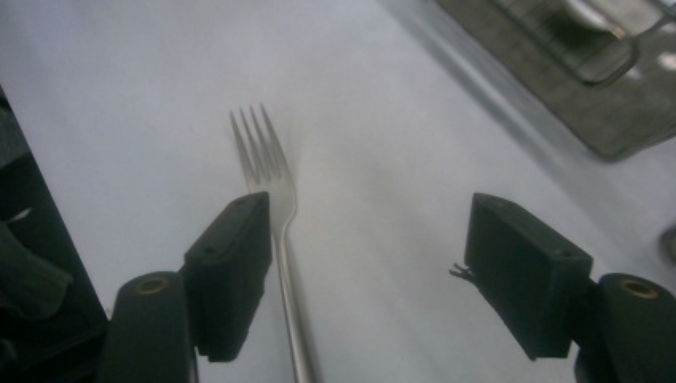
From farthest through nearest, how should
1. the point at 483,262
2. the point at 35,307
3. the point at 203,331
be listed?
1. the point at 35,307
2. the point at 483,262
3. the point at 203,331

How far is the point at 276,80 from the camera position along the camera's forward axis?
203 millimetres

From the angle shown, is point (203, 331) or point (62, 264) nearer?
point (203, 331)

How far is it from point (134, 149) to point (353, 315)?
0.16 m

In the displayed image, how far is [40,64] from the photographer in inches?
8.79

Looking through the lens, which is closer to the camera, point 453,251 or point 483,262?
point 483,262

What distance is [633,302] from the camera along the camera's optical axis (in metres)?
0.06

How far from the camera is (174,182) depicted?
19.5 cm

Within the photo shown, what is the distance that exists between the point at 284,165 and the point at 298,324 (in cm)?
8.3

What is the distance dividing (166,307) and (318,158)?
0.445 feet

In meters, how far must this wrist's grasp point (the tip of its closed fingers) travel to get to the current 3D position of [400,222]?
0.07

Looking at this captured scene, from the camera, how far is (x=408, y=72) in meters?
0.20

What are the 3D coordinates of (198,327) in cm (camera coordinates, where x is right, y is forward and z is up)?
(-2.7, 6.8, -2.7)

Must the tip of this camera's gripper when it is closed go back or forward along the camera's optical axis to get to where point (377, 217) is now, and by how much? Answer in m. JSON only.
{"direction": "forward", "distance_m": 0.067}

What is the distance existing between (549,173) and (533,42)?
64 mm

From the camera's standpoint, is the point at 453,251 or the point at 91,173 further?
the point at 91,173

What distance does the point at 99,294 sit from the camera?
18.5 cm

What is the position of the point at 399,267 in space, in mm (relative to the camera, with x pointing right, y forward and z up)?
(31, 173, -37)

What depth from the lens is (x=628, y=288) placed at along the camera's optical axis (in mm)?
64

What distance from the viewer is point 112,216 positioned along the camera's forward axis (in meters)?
0.20

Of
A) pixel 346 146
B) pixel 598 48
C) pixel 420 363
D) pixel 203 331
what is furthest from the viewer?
pixel 346 146

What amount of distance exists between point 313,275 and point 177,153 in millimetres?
105

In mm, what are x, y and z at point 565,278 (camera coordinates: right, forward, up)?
(44, 66, -16)

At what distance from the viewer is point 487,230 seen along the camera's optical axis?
0.09 metres

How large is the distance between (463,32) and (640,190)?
12.2 centimetres

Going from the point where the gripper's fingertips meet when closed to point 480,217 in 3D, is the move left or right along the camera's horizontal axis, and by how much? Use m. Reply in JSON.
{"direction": "right", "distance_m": 0.030}

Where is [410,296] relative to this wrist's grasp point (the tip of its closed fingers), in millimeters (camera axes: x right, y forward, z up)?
(27, 57, -42)
